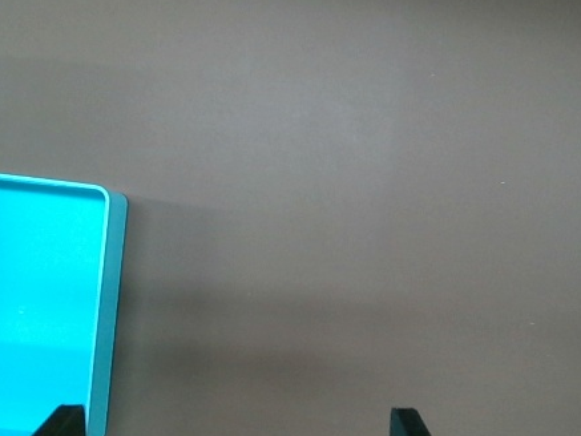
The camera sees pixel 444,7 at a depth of 60.7 cm.
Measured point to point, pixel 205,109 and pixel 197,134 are 3.1 cm apart.
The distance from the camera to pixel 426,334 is 62.3 cm.
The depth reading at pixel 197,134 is 60.2 cm.
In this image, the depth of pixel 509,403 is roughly 63.2 cm.
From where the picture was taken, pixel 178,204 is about 60.5 cm away.
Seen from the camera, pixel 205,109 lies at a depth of 60.1 cm.
